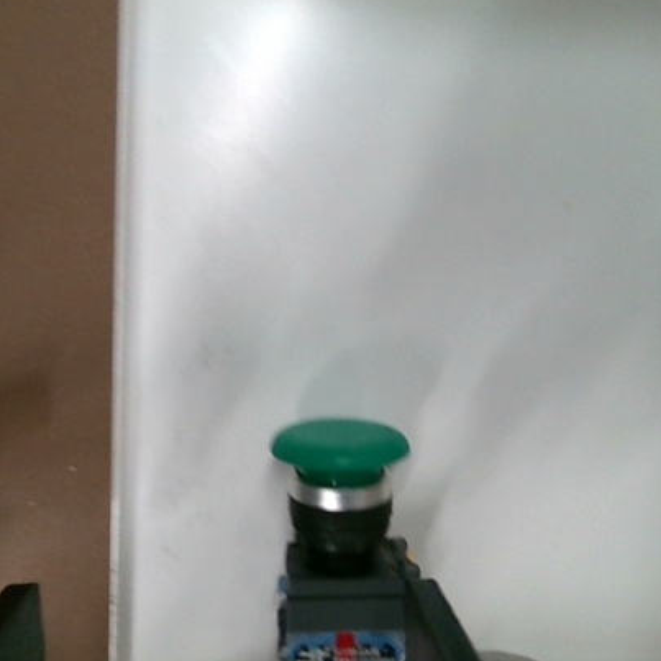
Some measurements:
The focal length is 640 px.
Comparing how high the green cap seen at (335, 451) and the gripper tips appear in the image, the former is higher.
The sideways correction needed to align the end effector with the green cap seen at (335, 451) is 0.03 metres right.
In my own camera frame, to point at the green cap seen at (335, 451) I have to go up.
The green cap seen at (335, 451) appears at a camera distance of 0.18 metres.
